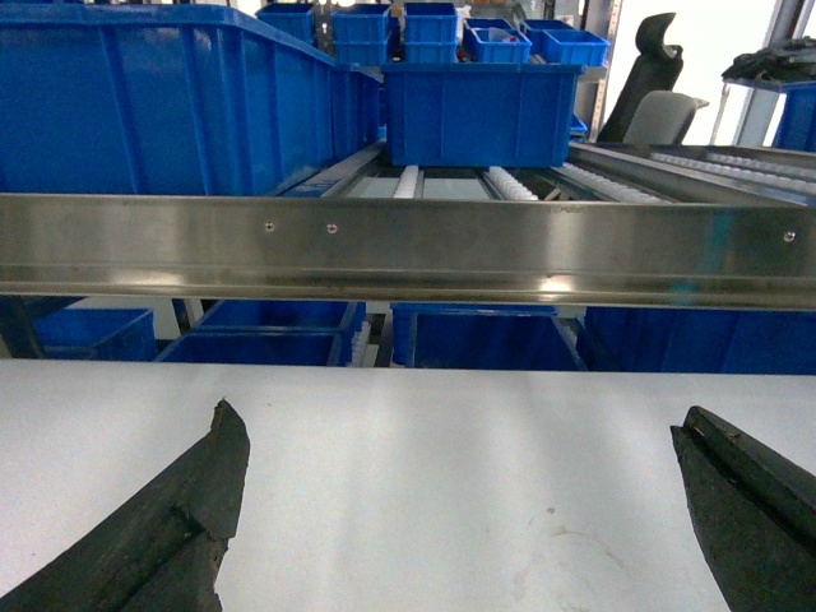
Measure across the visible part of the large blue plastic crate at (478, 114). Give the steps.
Actual size ≈ 32.1 cm
Opposite edges: (389, 114), (571, 114)
Size in pixels = 571 - 389 = 182 px
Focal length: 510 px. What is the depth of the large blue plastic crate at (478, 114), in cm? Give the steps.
Depth = focal length * actual size / size in pixels = 510 * 32.1 / 182 = 90.0 cm
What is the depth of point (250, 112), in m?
0.466
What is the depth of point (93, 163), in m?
0.460
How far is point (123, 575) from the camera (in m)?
0.069
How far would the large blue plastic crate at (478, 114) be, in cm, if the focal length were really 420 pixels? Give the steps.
Depth = focal length * actual size / size in pixels = 420 * 32.1 / 182 = 74.1 cm
